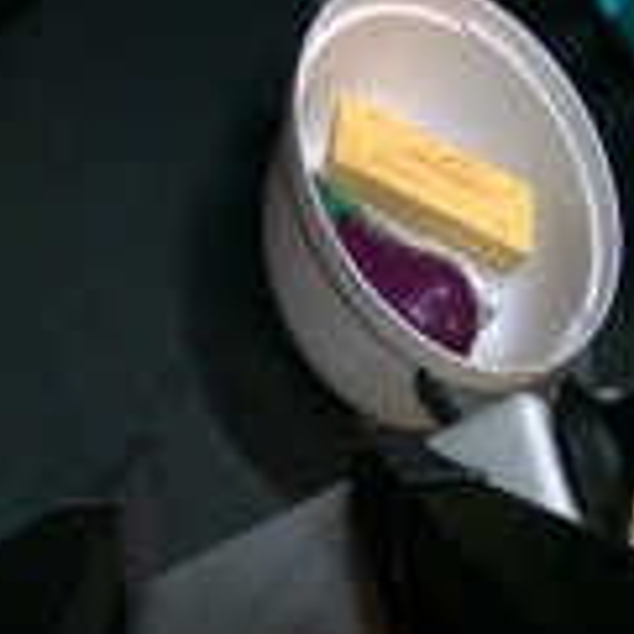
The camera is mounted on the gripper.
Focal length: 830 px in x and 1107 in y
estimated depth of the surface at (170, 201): 11.4 inches
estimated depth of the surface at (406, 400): 10.5 inches
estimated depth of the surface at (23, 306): 10.1 inches
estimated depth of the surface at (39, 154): 10.9 inches
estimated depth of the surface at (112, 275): 10.7 inches
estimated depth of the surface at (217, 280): 11.3 inches
